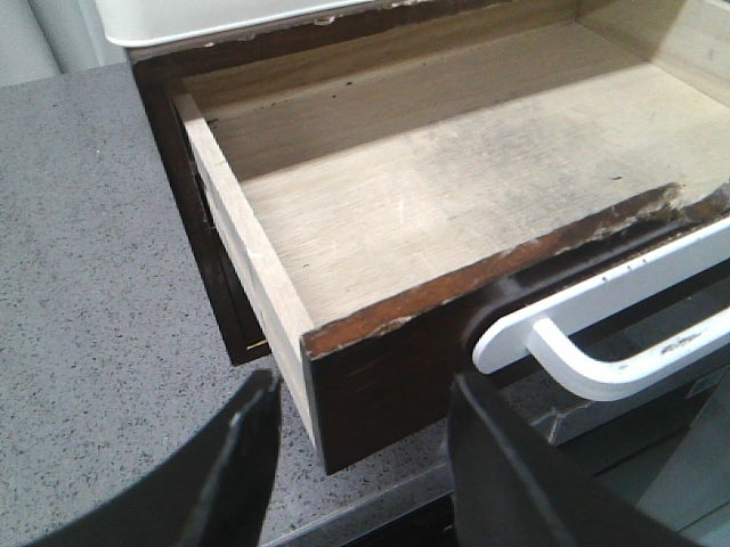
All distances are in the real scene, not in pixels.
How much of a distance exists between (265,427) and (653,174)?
0.979 feet

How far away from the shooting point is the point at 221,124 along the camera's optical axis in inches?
13.42

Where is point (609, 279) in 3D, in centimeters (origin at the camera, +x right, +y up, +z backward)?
(8.0, -1.0, -18.7)

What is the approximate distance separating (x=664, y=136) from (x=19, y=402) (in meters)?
0.431

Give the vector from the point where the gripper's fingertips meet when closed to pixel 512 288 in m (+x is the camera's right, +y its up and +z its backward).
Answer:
(0.045, 0.021, -0.056)

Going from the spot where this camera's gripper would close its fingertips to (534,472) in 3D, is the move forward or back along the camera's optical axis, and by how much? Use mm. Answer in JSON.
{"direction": "back", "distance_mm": 39}

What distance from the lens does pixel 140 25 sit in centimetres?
22.6

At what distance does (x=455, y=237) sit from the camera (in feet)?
0.954

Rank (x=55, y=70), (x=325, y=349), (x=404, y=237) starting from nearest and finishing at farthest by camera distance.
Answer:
(x=325, y=349) < (x=404, y=237) < (x=55, y=70)

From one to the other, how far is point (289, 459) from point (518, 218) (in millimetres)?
187

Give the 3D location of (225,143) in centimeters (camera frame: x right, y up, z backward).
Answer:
(-8.2, 6.3, -33.1)

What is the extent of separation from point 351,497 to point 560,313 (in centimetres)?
18.0

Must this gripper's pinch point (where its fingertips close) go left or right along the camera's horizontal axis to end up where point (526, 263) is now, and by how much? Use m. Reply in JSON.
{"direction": "right", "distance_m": 0.049}

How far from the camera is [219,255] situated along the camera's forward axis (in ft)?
0.998

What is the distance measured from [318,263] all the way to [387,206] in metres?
0.055

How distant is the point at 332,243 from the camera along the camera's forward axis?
0.288 meters

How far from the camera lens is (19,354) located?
1.254ft

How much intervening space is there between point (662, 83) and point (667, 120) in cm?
4.2

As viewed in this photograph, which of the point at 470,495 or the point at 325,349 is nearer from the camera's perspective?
the point at 470,495

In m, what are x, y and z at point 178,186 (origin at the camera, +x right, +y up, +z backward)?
(-0.089, 0.031, -0.270)

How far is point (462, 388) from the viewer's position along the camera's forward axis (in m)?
0.103

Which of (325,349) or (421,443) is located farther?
(421,443)

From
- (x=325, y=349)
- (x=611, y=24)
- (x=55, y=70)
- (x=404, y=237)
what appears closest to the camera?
(x=325, y=349)

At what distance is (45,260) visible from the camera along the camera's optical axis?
44.8cm

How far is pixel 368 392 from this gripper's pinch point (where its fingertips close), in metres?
0.055

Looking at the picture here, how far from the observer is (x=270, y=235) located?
11.41 inches
